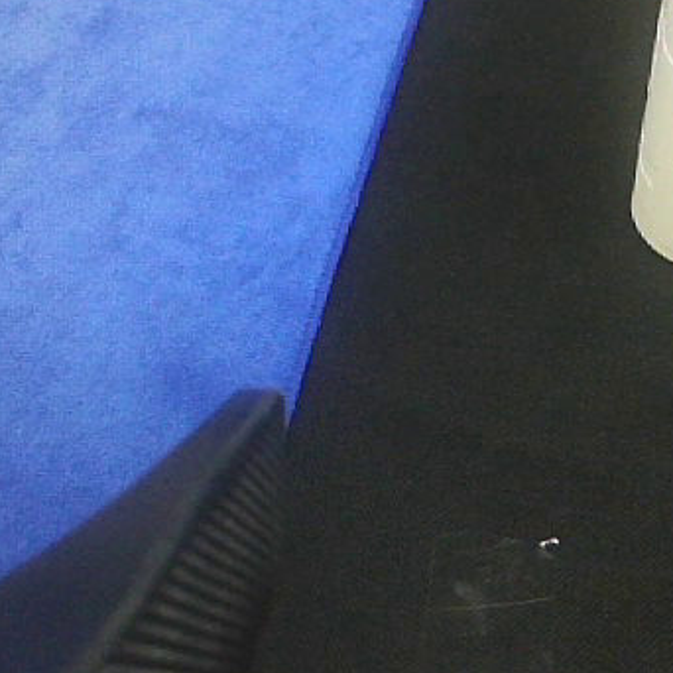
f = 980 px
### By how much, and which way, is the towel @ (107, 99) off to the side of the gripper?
Left: 17.5 cm

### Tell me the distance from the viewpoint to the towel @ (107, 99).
48.1 cm

